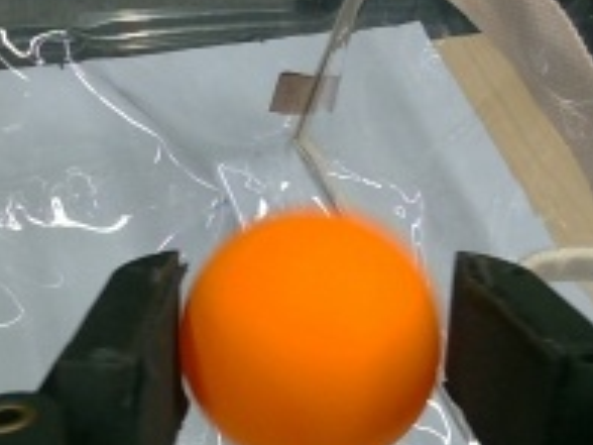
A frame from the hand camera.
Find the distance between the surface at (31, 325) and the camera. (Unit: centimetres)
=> 28.7
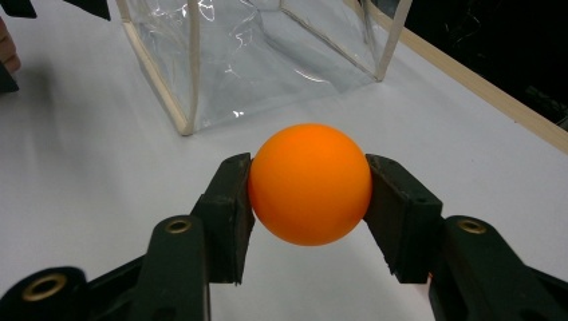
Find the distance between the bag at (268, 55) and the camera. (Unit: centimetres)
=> 34.5
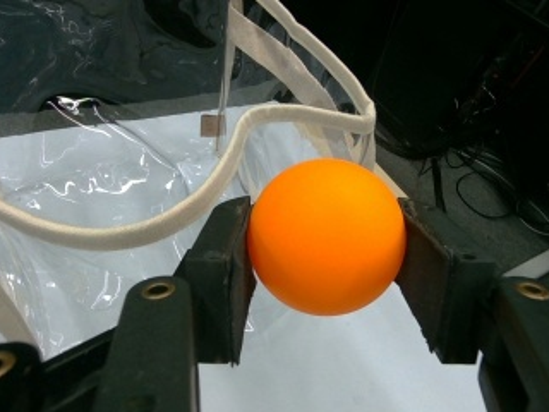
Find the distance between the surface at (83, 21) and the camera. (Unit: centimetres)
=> 31.0
